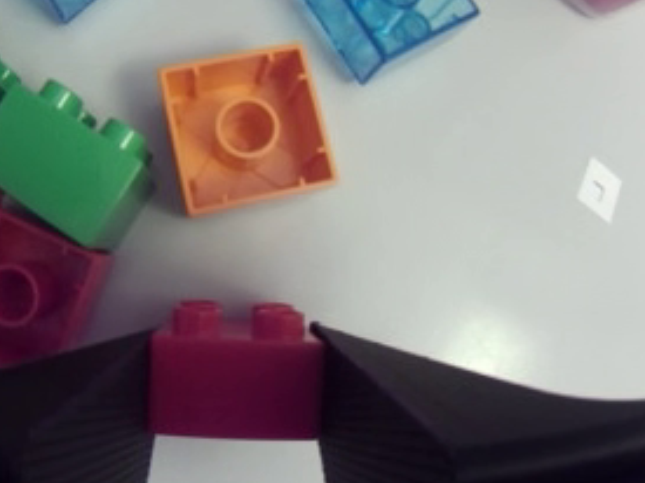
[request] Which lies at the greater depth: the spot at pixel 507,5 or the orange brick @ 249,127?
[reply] The spot at pixel 507,5 is deeper.
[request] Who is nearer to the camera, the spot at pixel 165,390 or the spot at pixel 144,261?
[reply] Closer: the spot at pixel 165,390
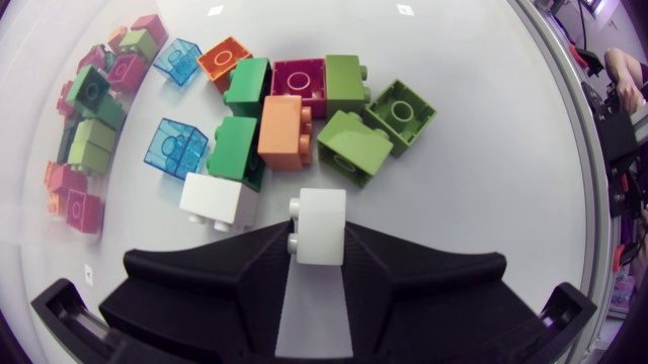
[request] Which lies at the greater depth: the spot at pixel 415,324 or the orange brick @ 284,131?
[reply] The orange brick @ 284,131 is deeper.
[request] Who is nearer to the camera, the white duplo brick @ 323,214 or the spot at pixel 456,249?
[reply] Closer: the white duplo brick @ 323,214
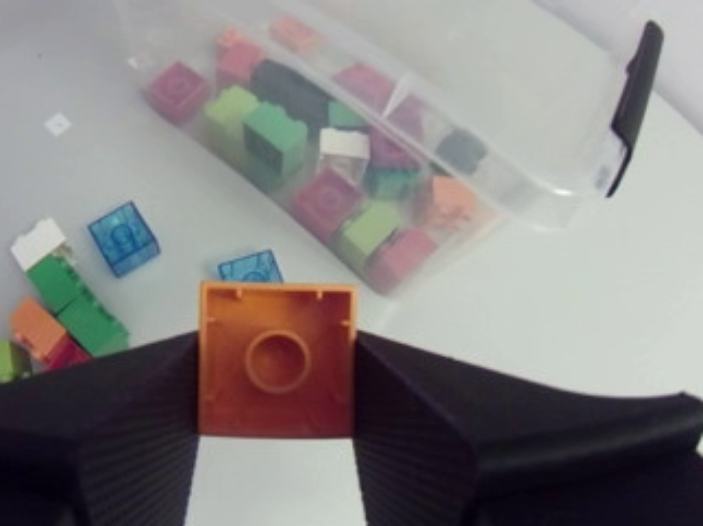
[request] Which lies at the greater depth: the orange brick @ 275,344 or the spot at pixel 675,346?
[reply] The spot at pixel 675,346 is deeper.
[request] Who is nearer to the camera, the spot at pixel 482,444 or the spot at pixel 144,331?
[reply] Closer: the spot at pixel 482,444
